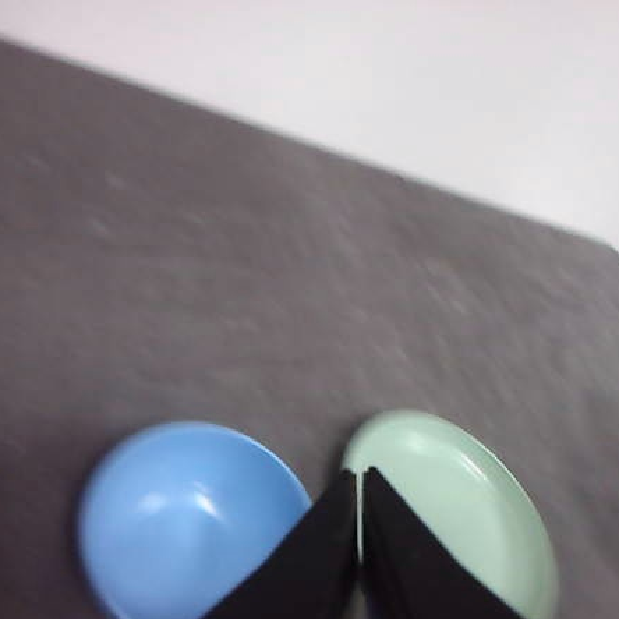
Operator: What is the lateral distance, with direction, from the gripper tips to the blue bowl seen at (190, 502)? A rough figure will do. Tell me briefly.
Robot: Roughly 111 millimetres to the left.
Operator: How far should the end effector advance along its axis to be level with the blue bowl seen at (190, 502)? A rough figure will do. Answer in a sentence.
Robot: The blue bowl seen at (190, 502) is 242 millimetres ahead.
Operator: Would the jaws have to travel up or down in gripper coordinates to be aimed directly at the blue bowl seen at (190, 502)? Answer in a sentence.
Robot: To aim directly at the blue bowl seen at (190, 502), the end effector must shift, in its own frame, down.
